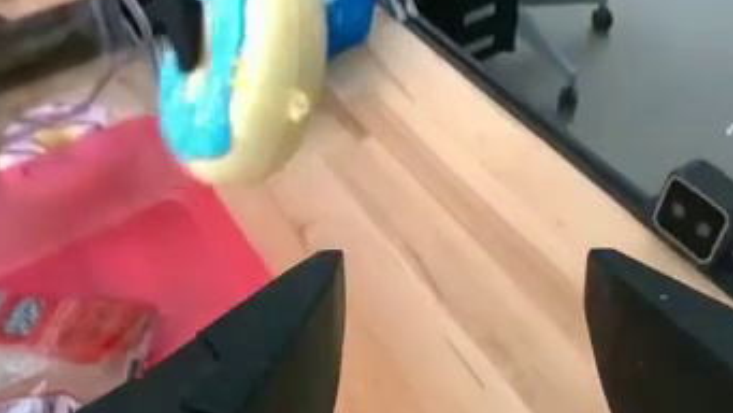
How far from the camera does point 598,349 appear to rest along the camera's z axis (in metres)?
0.101

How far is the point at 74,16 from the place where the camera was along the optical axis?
1.884ft

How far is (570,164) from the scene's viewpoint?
0.475m

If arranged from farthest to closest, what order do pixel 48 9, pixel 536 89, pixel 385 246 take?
pixel 536 89 → pixel 48 9 → pixel 385 246

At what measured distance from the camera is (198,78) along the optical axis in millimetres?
204

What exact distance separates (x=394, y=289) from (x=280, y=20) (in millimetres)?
253

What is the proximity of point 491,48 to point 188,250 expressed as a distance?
0.524 metres

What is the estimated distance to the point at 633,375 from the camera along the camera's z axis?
0.090 metres

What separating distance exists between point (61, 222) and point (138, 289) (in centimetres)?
7.0

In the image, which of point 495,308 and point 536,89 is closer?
point 495,308

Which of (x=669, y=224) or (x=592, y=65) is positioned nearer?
(x=669, y=224)

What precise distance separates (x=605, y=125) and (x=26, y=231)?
4.912 ft

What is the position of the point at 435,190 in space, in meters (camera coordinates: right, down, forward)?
(0.047, -0.011, 0.469)

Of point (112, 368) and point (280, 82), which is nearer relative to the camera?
point (280, 82)

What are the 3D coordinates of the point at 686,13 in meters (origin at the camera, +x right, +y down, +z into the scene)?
(0.950, -0.569, 1.970)

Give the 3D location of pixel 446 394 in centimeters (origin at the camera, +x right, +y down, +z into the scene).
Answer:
(4.2, 9.8, 37.2)

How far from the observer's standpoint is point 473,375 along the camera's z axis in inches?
14.87

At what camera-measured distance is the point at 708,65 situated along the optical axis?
1.815 meters

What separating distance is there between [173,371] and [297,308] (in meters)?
0.018

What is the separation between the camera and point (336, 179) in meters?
0.482

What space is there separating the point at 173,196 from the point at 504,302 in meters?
0.227

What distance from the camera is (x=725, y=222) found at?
0.372 meters

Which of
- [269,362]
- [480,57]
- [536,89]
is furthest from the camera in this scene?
[536,89]
